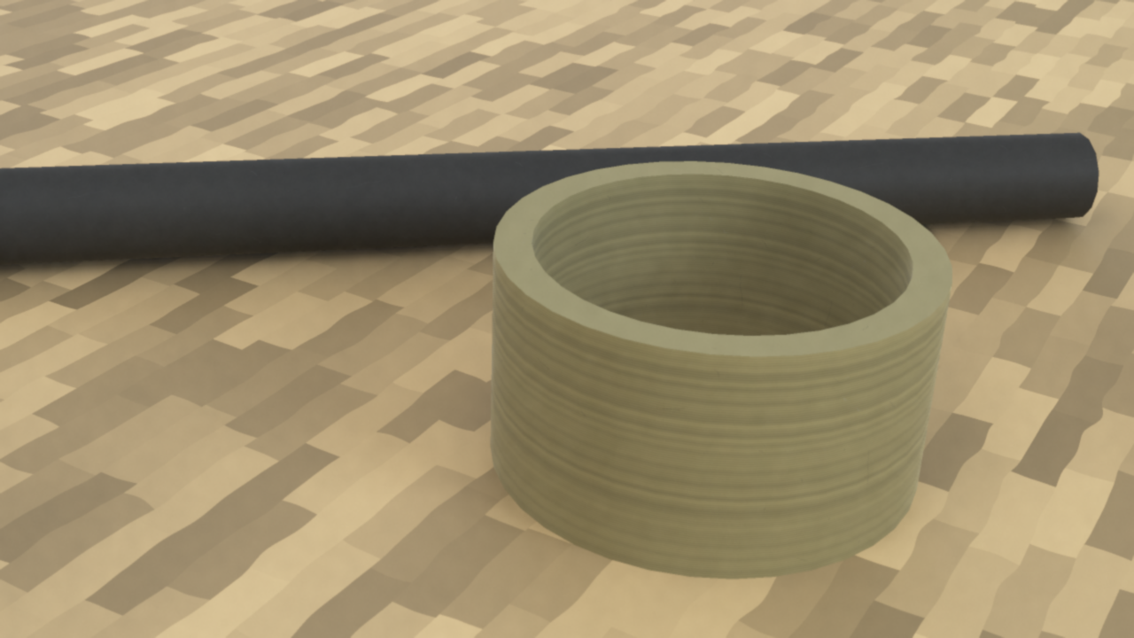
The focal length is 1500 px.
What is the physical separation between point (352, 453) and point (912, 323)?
0.120m

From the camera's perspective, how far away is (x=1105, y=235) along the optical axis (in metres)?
0.433

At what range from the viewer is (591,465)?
0.281 m

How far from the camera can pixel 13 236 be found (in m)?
0.375

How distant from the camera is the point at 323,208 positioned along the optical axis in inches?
15.25

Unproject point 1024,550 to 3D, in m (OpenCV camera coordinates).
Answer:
(0.090, 0.045, 0.295)

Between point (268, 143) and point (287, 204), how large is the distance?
0.094 metres

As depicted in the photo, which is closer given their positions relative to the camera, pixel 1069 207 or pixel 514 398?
pixel 514 398

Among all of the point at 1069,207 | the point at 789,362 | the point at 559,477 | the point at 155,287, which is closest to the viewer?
the point at 789,362

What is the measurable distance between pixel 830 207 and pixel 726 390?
0.257 ft

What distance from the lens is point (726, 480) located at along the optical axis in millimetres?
273

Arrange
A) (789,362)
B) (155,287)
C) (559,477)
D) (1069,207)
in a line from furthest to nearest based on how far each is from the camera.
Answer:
(1069,207), (155,287), (559,477), (789,362)

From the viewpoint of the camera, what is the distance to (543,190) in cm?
32.3

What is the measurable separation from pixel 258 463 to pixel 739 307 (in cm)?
11.5

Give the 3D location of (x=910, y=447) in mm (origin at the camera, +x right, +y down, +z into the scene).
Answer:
(67, 25, 292)

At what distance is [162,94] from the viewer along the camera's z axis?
0.510 metres

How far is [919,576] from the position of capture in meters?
0.286

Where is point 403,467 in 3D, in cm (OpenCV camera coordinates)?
(-3.4, 3.1, 31.3)

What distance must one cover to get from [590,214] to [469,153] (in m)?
0.083

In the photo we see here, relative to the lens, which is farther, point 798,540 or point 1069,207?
point 1069,207

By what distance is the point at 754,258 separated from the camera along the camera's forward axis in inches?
13.48

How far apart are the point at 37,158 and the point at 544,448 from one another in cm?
24.0
